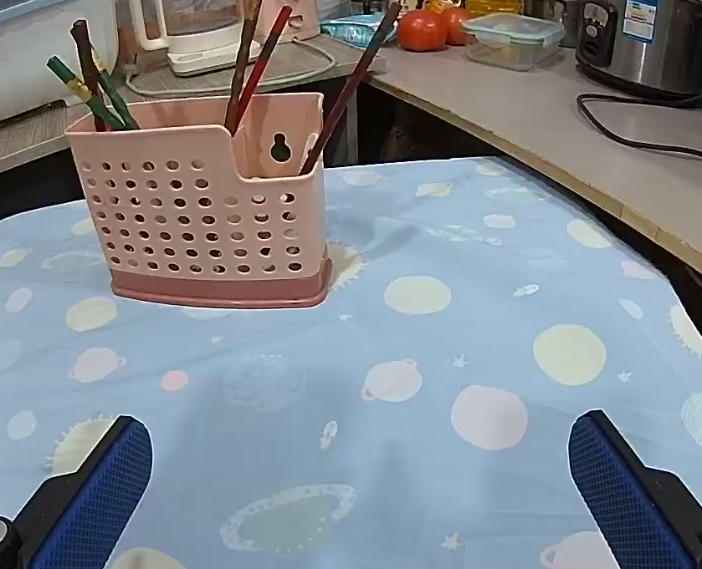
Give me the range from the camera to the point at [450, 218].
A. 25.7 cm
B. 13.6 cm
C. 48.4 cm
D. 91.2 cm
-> C
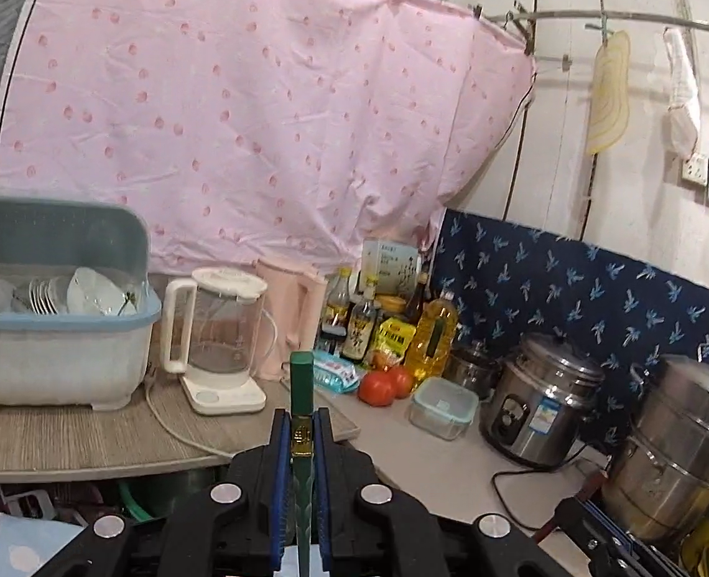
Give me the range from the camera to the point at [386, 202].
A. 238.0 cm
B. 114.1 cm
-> B
